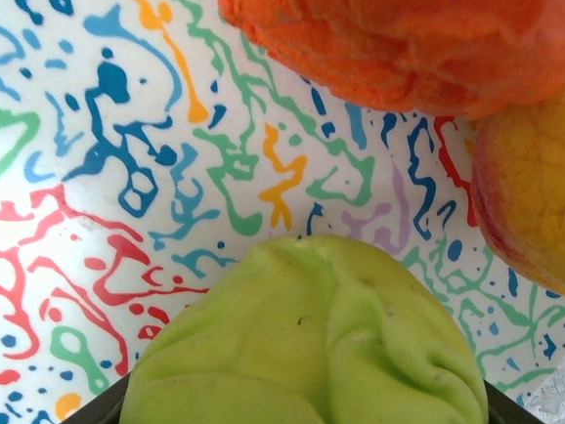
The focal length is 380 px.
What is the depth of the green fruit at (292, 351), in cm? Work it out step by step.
Physical span ≈ 6.4 cm
Endpoints: (146, 351), (470, 351)
Span in pixels = 470 − 146 = 324 px
Distance from the camera = focal length × physical span ÷ span in pixels = 380 × 6.4 ÷ 324 = 7.5 cm
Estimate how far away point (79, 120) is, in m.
0.080
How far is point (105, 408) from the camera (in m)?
0.066
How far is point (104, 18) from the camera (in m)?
0.077
